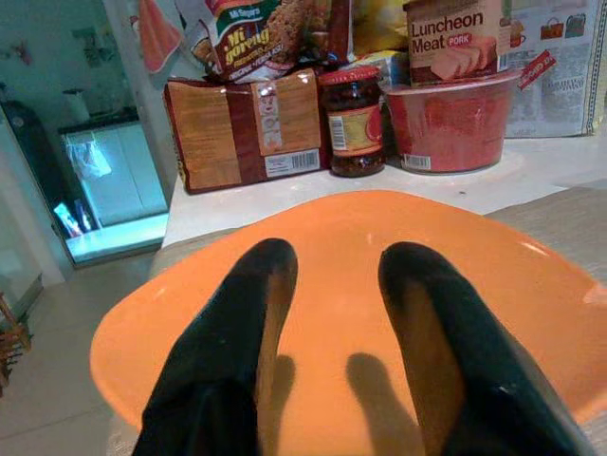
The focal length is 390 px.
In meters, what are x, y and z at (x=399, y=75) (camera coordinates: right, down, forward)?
(0.107, -0.172, 0.430)

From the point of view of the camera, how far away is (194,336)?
2.56 inches

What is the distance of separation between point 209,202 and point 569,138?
411 millimetres

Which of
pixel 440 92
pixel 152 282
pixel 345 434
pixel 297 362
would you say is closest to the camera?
pixel 345 434

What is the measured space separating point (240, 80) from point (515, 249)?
31.2 centimetres

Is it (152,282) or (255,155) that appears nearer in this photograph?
(152,282)

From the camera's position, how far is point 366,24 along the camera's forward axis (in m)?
0.444

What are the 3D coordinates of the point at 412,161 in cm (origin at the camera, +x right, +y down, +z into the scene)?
(11.0, -6.7, 39.3)

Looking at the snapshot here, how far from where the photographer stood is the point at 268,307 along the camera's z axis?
0.243 ft

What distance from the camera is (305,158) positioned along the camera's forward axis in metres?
0.442

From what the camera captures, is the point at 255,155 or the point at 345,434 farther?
the point at 255,155

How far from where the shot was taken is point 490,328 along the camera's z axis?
6.4cm

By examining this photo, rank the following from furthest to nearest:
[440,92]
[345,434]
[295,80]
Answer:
[295,80], [440,92], [345,434]

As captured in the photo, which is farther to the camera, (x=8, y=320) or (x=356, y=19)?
(x=8, y=320)

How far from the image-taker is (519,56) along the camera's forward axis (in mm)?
410

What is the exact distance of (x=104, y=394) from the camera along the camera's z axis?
143mm

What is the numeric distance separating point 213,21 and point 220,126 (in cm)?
10.5

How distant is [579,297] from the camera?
0.172m

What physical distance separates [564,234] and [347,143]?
0.725 feet

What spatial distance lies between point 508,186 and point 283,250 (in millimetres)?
296

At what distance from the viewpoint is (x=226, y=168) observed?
0.430m

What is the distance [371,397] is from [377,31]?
423 millimetres

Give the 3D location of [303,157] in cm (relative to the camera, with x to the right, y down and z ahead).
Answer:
(-0.2, -8.1, 44.1)
